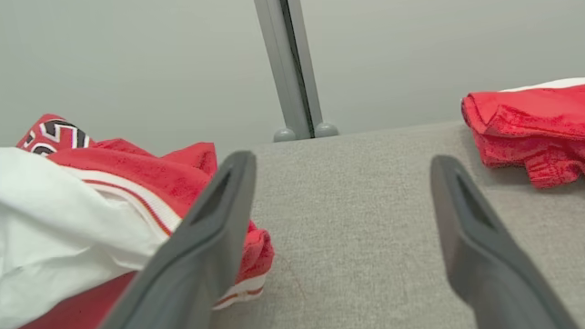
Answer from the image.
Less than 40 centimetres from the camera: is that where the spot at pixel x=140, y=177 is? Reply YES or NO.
YES
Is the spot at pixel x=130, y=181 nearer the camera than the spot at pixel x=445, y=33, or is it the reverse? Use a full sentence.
The spot at pixel x=130, y=181 and the spot at pixel x=445, y=33 differ in depth, and the closer of them is the spot at pixel x=130, y=181.
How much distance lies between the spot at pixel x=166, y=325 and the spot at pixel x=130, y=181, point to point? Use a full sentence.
Measured in 3D, the distance from the spot at pixel x=166, y=325 to the spot at pixel x=130, y=181 is 15.9 centimetres.
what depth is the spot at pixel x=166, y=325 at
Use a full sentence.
The estimated depth of the spot at pixel x=166, y=325 from the camera is 6.8 centimetres.
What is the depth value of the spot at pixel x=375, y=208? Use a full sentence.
Looking through the camera, the spot at pixel x=375, y=208 is about 30.4 centimetres away.
